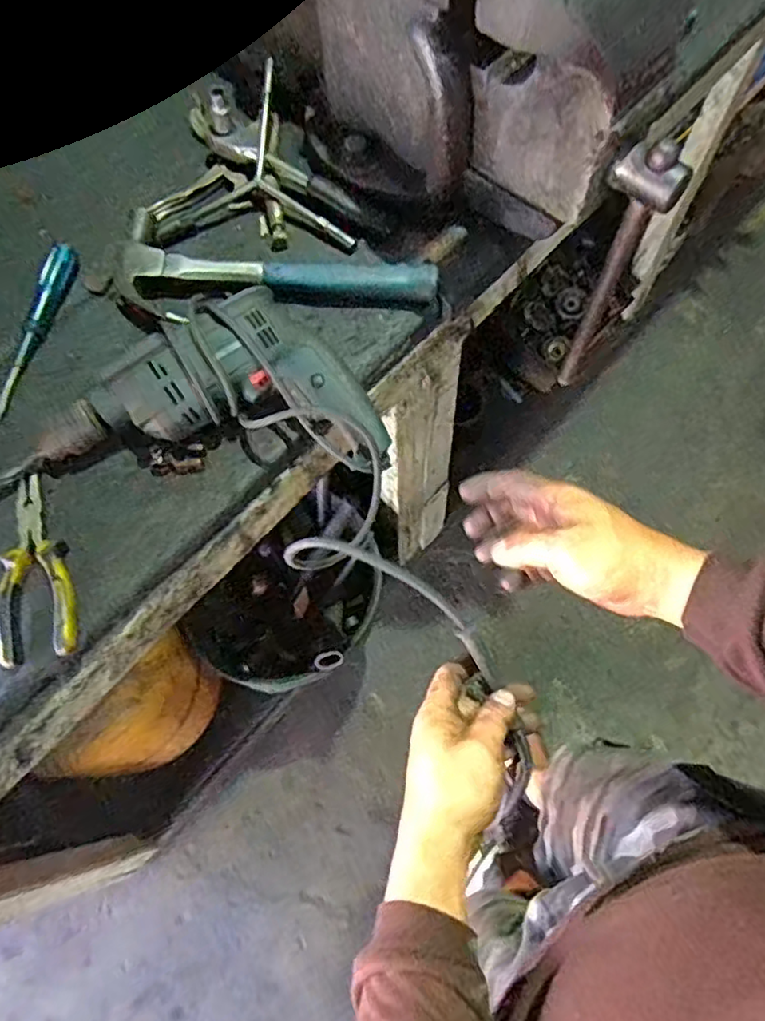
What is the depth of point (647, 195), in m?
0.657
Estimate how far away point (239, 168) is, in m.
0.629
